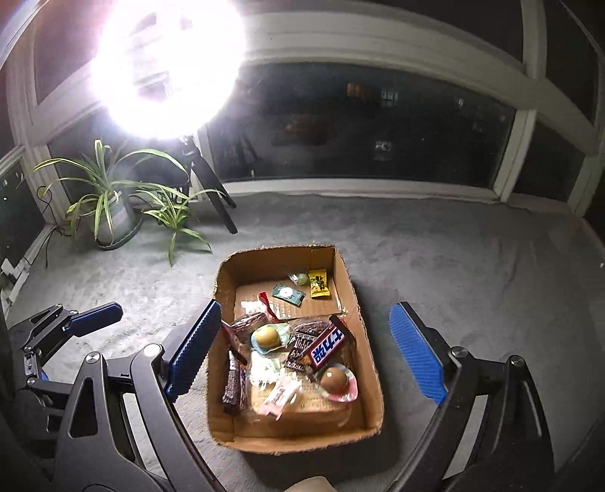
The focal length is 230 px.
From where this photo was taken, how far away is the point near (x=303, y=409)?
7.6 inches
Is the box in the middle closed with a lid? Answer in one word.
No
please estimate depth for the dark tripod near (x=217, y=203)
16.6 inches
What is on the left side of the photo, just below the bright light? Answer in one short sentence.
It is a potted plant with long, thin green leaves.
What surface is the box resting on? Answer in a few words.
A plain grey surface.
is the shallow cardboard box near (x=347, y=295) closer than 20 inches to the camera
Yes
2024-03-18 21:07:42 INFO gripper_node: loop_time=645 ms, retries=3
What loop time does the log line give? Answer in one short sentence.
The loop time is 645 ms.
